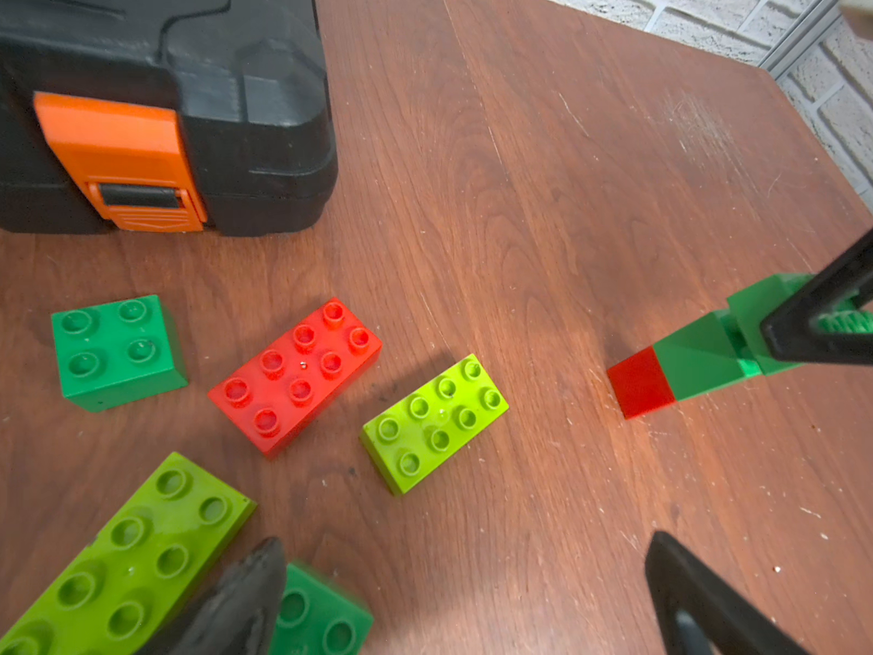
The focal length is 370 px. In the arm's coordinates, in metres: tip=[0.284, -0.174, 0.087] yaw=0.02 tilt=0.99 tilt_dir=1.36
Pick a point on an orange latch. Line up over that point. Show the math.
Orange latch: at (115, 144)
Where the gripper would land: (411, 544)
Offset right in the image: about -0.122 m
Offset up in the image: about 0.113 m
Image right, in the arm's axes = (cos(yaw), sin(yaw)) = (cos(0.02), sin(0.02)) = (1.000, 0.020)
Image up, in the arm's axes = (-sin(yaw), cos(yaw)) = (-0.020, 1.000)
Move = offset right * image right + offset up * image up = -0.122 * (1.000, 0.020) + 0.113 * (-0.020, 1.000) = (-0.124, 0.111) m
Target = tip + move = (0.284, -0.174) + (-0.124, 0.111) = (0.160, -0.063) m
Distance to move = sqrt((-0.124)^2 + 0.111^2) = 0.166 m
Lined up already (within 0.02 m)? 0.166 >= 0.02, so no
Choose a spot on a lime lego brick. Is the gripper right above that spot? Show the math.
Lime lego brick: at (428, 426)
Where the gripper would land: (411, 544)
Offset right in the image: about 0.001 m
Offset up in the image: about 0.043 m
Image right, in the arm's axes = (cos(yaw), sin(yaw)) = (cos(0.02), sin(0.02)) = (1.000, 0.020)
Image up, in the arm's axes = (-sin(yaw), cos(yaw)) = (-0.020, 1.000)
Move = offset right * image right + offset up * image up = 0.001 * (1.000, 0.020) + 0.043 * (-0.020, 1.000) = (0.000, 0.043) m
Target = tip + move = (0.284, -0.174) + (0.000, 0.043) = (0.284, -0.131) m
Distance to move = sqrt(0.000^2 + 0.043^2) = 0.043 m
Lined up (within 0.02 m)? 0.043 >= 0.02, so no
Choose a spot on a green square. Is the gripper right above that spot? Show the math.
Green square: at (119, 353)
Where the gripper would land: (411, 544)
Offset right in the image: about -0.118 m
Offset up in the image: about 0.059 m
Image right, in the arm's axes = (cos(yaw), sin(yaw)) = (cos(0.02), sin(0.02)) = (1.000, 0.020)
Image up, in the arm's axes = (-sin(yaw), cos(yaw)) = (-0.020, 1.000)
Move = offset right * image right + offset up * image up = -0.118 * (1.000, 0.020) + 0.059 * (-0.020, 1.000) = (-0.119, 0.057) m
Target = tip + move = (0.284, -0.174) + (-0.119, 0.057) = (0.165, -0.117) m
Distance to move = sqrt((-0.119)^2 + 0.057^2) = 0.132 m
Lined up (within 0.02 m)? 0.132 >= 0.02, so no
